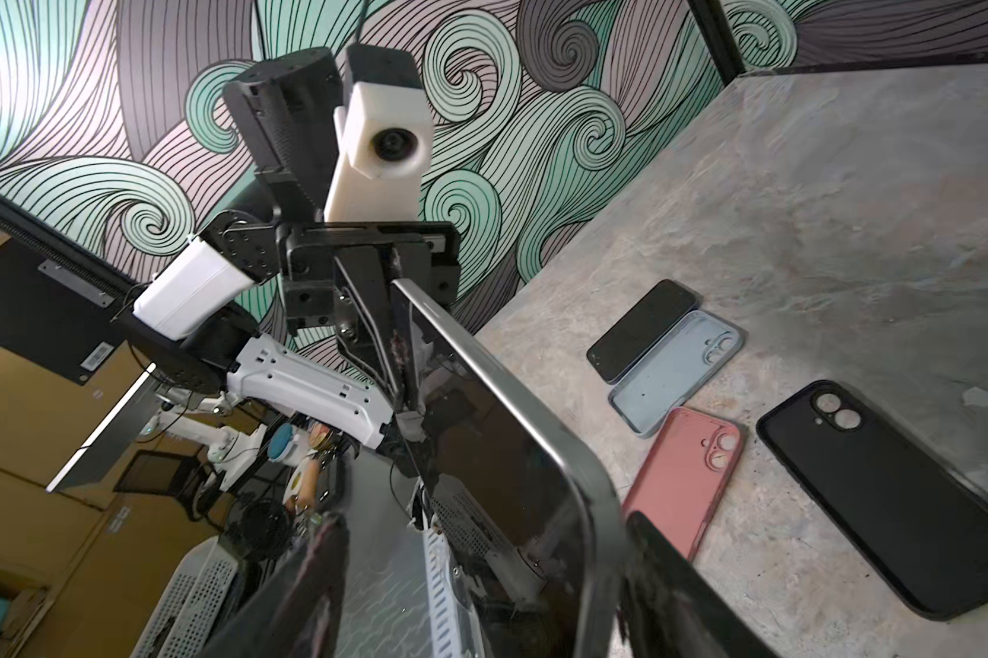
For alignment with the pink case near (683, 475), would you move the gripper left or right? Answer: right
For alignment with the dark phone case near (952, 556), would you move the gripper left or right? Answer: right
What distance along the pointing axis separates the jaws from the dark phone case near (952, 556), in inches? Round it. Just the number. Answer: 4
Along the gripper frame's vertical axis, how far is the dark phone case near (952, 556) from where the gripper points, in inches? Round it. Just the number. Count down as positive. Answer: 6
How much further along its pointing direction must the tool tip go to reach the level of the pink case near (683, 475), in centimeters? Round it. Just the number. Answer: 21
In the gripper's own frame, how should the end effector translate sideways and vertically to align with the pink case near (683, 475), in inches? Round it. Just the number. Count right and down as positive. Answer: [8, 9]
